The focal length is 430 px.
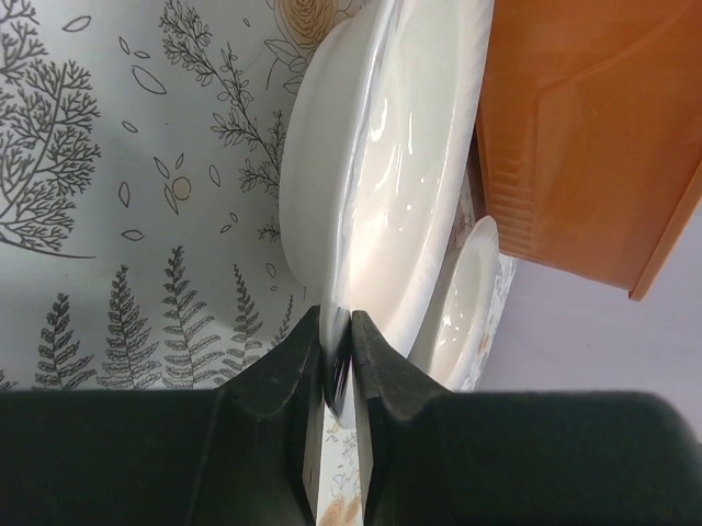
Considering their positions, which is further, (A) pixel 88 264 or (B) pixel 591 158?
(B) pixel 591 158

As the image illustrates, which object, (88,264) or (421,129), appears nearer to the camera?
(88,264)

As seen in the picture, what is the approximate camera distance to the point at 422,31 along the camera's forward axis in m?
0.198

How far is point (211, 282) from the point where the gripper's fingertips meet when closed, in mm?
48

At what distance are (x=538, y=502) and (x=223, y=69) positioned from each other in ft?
0.478

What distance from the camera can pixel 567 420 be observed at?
3.2 cm

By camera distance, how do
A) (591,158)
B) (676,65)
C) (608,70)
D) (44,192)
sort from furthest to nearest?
(591,158), (608,70), (676,65), (44,192)

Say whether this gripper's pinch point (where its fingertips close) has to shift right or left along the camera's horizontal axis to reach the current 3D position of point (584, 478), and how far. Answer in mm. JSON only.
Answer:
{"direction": "right", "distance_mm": 18}

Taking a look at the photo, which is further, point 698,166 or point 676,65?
point 698,166

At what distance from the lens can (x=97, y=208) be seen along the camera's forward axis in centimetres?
11.4

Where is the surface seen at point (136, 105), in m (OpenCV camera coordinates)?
(-0.057, -0.044, 0.117)

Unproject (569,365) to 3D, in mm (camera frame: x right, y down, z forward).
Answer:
(408, 176, 765)

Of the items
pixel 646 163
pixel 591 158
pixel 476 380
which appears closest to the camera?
pixel 646 163

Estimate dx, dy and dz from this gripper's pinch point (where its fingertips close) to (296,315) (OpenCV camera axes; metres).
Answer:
(-0.021, 0.005, 0.059)

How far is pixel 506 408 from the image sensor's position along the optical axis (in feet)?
0.108

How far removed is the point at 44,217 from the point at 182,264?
45mm

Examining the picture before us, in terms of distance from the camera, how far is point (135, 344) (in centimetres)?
13.4

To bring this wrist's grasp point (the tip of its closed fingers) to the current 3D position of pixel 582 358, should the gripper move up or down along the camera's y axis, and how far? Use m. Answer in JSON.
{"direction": "down", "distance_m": 0.146}

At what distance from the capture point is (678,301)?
742mm

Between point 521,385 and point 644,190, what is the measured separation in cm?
56.7

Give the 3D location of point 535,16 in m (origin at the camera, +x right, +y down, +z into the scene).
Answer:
(0.112, -0.145, 0.247)

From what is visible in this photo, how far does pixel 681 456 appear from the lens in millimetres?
31

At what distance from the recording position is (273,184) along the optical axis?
174 millimetres

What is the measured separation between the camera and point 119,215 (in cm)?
12.0

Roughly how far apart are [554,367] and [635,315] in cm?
17.0

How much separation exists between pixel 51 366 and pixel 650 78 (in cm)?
30.3

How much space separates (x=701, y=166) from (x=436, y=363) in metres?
0.242
